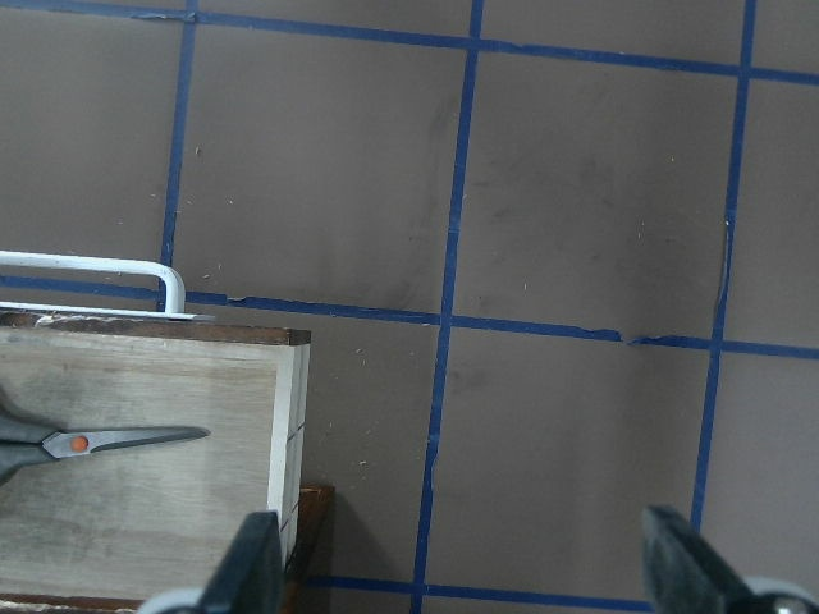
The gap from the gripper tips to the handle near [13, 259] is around 0.340 meters.
